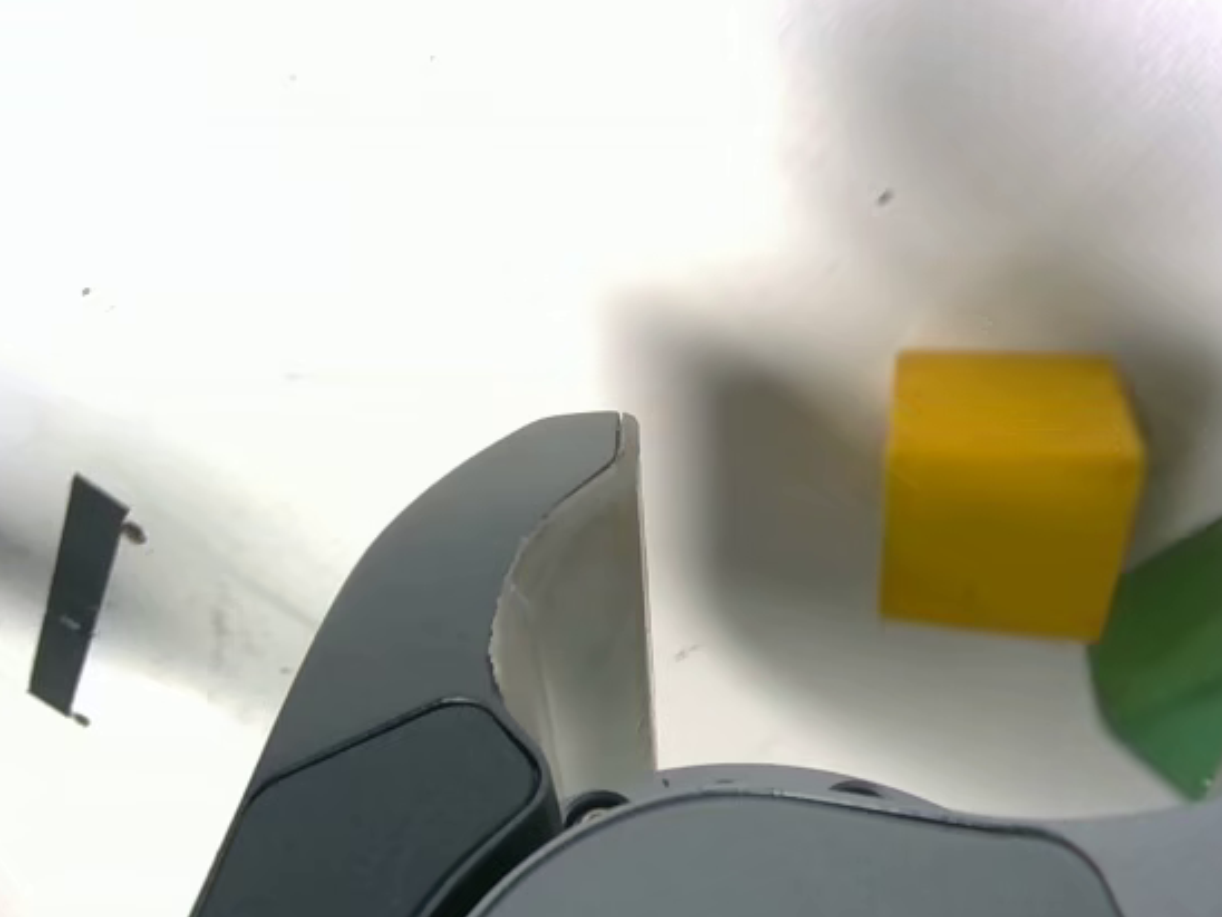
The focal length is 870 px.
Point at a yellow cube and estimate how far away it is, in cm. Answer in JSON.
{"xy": [1015, 467], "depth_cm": 14.6}
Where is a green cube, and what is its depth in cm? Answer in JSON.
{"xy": [1198, 612], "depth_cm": 17.3}
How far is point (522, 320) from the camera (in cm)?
20.0
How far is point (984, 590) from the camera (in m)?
0.16
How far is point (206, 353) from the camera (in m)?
0.23
